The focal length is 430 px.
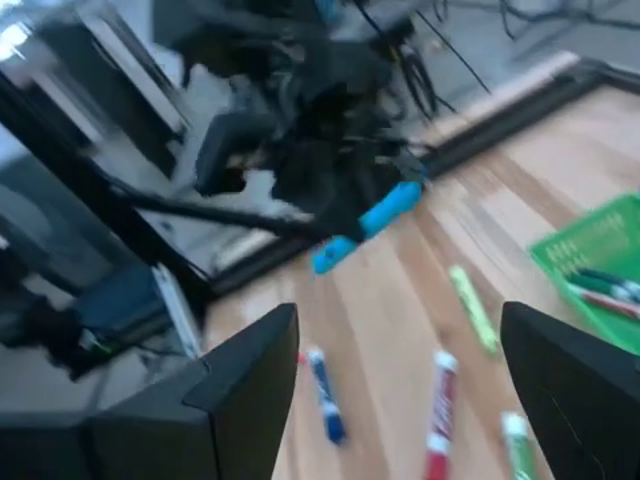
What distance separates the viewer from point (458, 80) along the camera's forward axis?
298.3cm

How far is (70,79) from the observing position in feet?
12.736

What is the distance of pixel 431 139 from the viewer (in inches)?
29.22

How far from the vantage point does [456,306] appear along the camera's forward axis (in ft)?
1.509

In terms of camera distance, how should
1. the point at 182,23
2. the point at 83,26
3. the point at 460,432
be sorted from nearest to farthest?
1. the point at 182,23
2. the point at 460,432
3. the point at 83,26

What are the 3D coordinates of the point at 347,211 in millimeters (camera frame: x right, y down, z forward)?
(20, -21, 316)

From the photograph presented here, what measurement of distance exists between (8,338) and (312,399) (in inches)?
21.21

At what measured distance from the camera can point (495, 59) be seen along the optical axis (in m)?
2.974

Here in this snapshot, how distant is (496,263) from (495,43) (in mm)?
3343

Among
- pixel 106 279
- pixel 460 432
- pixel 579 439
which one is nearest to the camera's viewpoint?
pixel 579 439

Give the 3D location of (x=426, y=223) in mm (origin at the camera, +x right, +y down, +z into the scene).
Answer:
(149, -23, 597)

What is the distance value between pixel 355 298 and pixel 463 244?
153mm

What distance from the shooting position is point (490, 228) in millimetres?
522

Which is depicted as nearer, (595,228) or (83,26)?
(595,228)

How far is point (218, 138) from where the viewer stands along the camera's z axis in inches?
11.14

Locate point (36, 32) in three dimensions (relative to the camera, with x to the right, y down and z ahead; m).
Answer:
(-2.287, -1.682, 3.714)

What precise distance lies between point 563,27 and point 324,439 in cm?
336.4

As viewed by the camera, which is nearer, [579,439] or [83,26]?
[579,439]

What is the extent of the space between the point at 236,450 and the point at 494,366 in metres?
0.370

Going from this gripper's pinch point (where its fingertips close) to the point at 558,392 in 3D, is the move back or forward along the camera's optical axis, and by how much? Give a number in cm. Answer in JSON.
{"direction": "back", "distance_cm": 3.1}

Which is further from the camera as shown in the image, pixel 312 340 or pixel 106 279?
pixel 106 279

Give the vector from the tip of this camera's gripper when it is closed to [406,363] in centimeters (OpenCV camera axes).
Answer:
(6.8, 10.8, 33.2)

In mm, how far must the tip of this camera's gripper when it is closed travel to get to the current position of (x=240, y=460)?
52

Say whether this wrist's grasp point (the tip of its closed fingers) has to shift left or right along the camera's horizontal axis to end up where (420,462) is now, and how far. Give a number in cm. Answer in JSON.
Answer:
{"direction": "right", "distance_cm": 6.5}

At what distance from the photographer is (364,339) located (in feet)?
1.629

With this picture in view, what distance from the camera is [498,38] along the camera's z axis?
3.249 m

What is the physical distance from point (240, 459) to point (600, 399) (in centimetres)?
5.8
